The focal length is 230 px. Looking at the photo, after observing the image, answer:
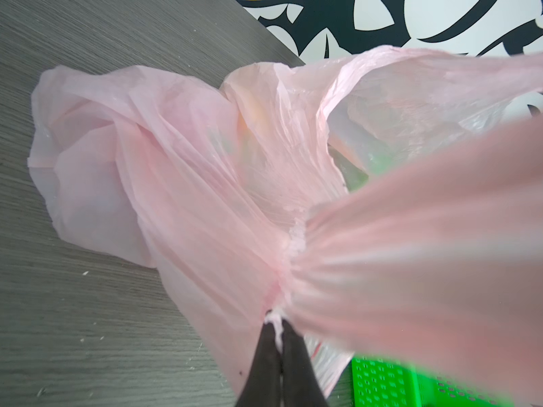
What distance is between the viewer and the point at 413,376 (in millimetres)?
214

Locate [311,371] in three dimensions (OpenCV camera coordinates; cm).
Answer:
(1.1, 4.5, 6.7)

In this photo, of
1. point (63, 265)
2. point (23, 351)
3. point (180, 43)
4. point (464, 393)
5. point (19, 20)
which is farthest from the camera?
point (464, 393)

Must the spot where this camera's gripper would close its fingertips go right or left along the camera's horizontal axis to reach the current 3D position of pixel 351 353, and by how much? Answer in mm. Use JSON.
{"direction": "right", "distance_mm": 33}

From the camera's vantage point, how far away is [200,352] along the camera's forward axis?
0.667 feet

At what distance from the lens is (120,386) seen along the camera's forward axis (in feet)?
0.546

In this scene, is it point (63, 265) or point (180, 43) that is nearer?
point (63, 265)

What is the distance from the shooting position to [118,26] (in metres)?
0.260

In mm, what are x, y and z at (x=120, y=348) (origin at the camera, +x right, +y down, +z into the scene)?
(-112, 100, 173)

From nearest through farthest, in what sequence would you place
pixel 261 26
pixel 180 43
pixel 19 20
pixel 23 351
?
1. pixel 23 351
2. pixel 19 20
3. pixel 180 43
4. pixel 261 26

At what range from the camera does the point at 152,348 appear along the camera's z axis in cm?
18.5

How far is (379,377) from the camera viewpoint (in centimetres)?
25.4

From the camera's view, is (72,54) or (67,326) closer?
(67,326)

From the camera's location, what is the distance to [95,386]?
0.159 metres

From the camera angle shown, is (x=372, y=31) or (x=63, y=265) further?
(x=372, y=31)

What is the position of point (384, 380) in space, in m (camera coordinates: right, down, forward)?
(0.121, 0.177, 0.246)

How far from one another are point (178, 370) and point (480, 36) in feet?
2.677

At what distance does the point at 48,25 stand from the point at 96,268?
0.727 feet

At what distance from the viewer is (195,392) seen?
192 millimetres

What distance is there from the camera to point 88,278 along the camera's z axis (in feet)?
0.574

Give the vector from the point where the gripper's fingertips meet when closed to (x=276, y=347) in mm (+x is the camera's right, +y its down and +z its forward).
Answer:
(0, -4, -22)

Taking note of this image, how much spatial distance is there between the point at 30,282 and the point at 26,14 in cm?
22.5

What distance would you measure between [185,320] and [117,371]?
2.08 inches

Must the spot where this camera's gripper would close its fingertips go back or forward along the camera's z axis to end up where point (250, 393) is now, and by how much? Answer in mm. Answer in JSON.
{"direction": "back", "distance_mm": 37}

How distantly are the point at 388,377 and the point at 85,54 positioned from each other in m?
0.439

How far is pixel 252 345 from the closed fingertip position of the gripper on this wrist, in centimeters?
2.3

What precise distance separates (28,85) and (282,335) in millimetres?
270
